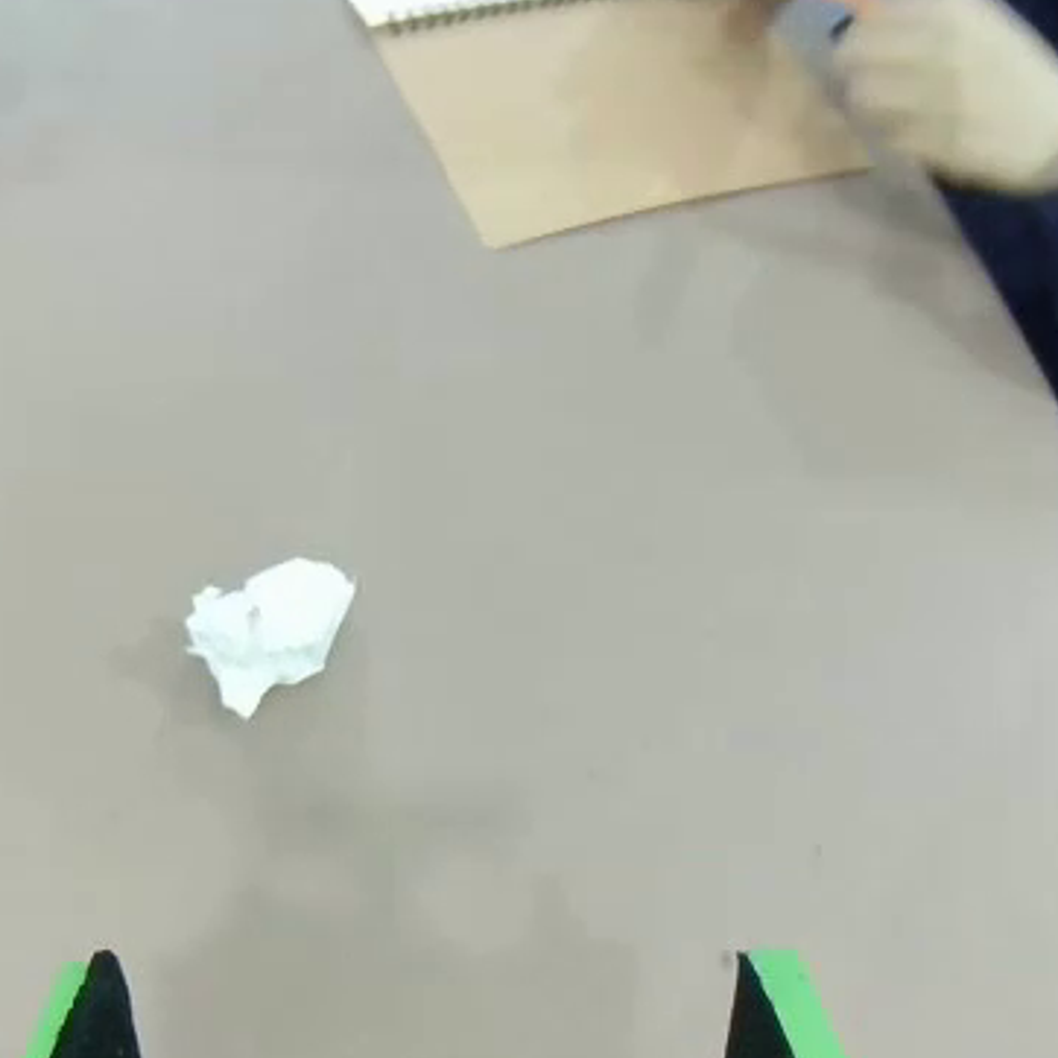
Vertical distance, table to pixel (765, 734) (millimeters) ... 0
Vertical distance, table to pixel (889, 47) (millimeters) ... 93
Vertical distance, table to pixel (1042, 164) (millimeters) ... 88
